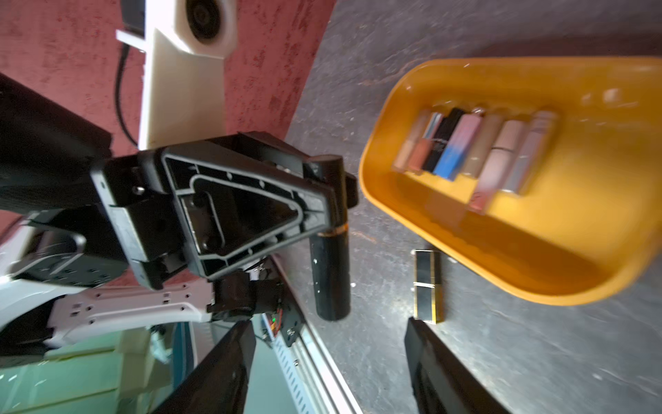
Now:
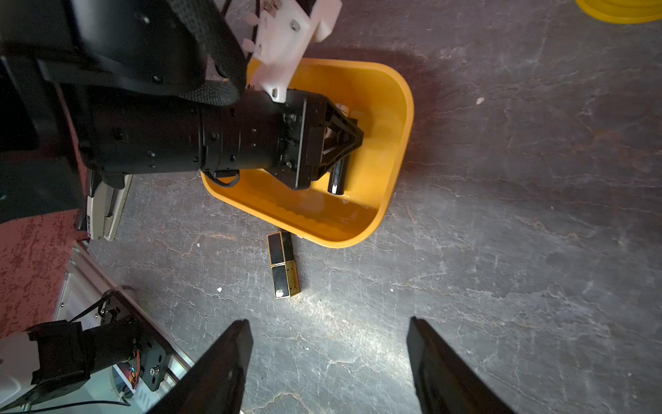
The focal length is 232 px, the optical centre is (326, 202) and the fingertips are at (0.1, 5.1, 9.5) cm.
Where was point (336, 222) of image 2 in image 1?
[513, 258]
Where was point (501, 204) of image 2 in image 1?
out of view
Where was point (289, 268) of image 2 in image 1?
[436, 293]
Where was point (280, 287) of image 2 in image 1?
[424, 310]
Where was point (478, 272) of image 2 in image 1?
out of view
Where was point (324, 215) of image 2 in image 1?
[493, 245]
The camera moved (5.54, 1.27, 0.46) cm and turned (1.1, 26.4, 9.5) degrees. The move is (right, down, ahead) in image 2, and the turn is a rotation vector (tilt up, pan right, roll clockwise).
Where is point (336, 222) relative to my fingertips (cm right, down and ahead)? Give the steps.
Match in image 1: (513, 258)
Lens distortion: small
With the camera's turn undone = (513, 258) rotated by (-1.1, -26.4, -9.5) degrees = (383, 233)
Disparity in x = 383 − 336 = 47 px
Pixels from centre = 383 − 326 = 57 px
Depth = (focal length × move right − pixels from centre × move ahead) / disparity = (232 × 5.54 − 57 × 0.46) / 47 = (1285.28 − 26.22) / 47 = 1259.06 / 47 = 26.8 cm
Right of the camera ≈ 1.2 cm
Down from the camera ≈ 2.1 cm
From the fingertips = (right, down, depth) − fingertips = (1.2, 2.1, 26.8) − (0.1, 5.1, 9.5) = (1.1, -3.0, 17.3) cm
Between the fingers? no
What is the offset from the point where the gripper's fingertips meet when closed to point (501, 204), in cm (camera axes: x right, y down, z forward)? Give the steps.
Match in image 1: out of view, so can't triangulate
Depth ≈ 21.8 cm
Right of the camera = (x − centre x) × depth / focal length = (501 − 326) × 21.8 / 232 = 16.4 cm
Down from the camera = (y − centre y) × depth / focal length = (204 − 202) × 21.8 / 232 = 0.2 cm
From the fingertips = (right, down, depth) − fingertips = (16.4, 0.2, 21.8) − (0.1, 5.1, 9.5) = (16.3, -4.9, 12.3) cm
Between the fingers? no
